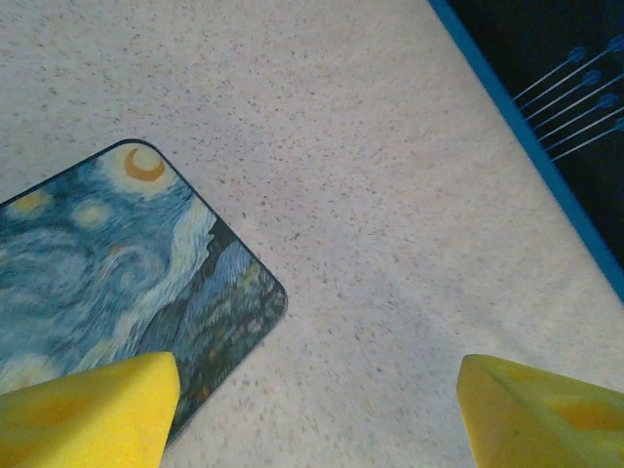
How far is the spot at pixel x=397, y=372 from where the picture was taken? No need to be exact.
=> 12 in.
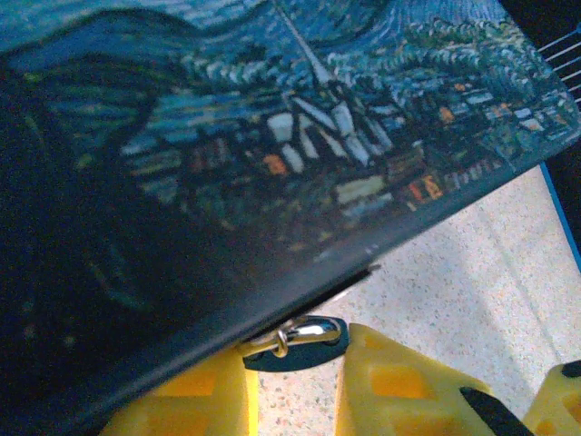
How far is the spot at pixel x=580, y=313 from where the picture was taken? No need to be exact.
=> 17 in.
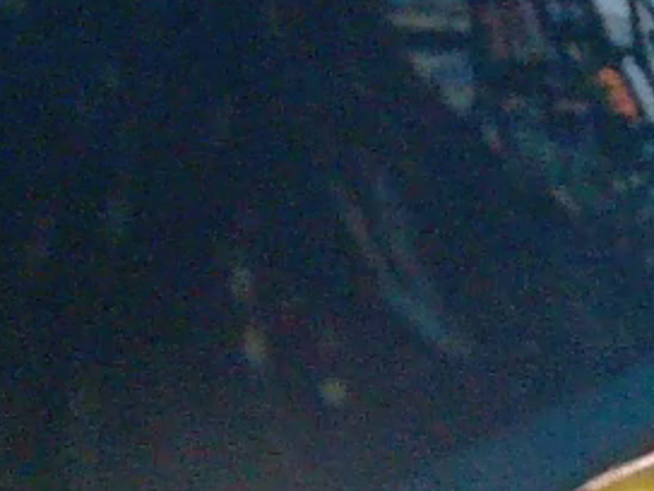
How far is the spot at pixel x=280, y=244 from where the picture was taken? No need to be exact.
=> 2 in.
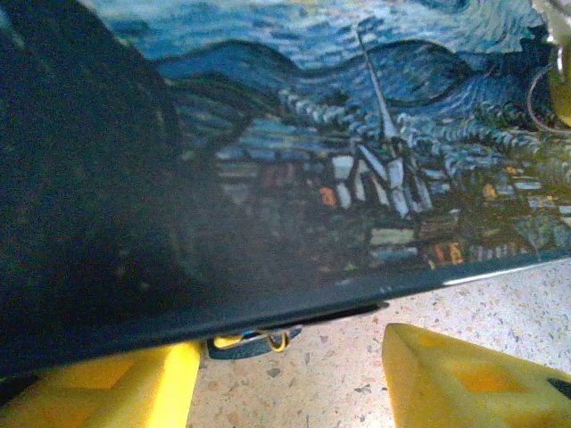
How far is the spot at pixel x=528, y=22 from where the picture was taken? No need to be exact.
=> 4 in.
